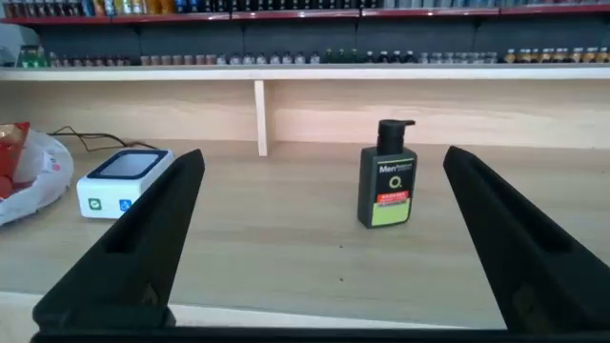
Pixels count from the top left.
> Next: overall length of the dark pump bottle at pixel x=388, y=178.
About 127 mm.
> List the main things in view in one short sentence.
A dark pump bottle, a white device with a dark screen, a white plastic bag with something red, a cable, and shelves lined with small bottles are in view, along with the gripper's black fingers.
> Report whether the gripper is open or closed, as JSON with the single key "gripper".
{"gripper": "open"}
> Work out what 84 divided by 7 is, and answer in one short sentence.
84 divided by 7 is 12.
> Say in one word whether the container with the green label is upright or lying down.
Upright
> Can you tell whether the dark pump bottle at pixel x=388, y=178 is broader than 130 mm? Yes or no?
No.
